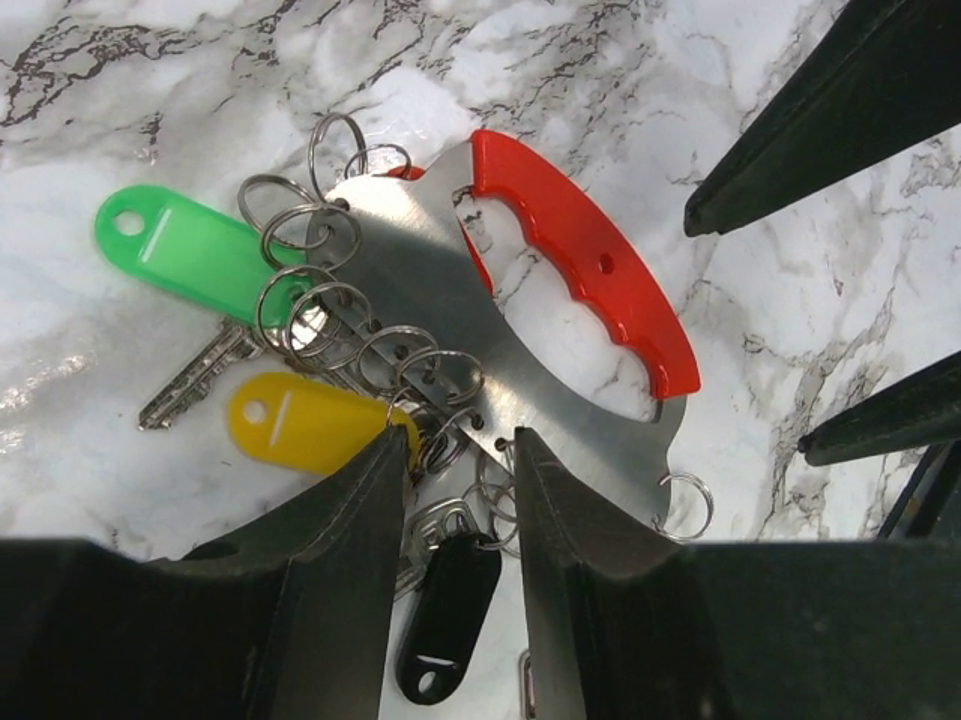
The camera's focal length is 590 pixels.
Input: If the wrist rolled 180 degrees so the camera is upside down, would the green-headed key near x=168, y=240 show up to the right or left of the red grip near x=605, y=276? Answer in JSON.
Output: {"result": "right"}
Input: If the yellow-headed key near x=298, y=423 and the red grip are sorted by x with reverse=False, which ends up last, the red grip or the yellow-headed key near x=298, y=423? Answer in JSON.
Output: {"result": "the red grip"}
